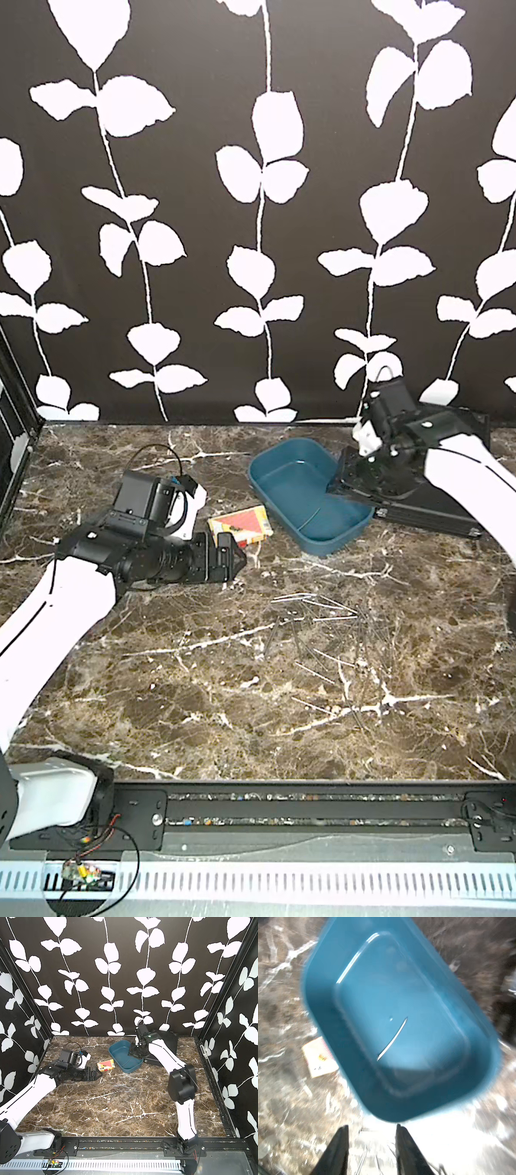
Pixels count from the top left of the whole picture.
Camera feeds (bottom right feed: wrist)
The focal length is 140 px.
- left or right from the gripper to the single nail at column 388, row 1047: right
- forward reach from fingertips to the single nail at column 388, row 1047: 14.5 cm
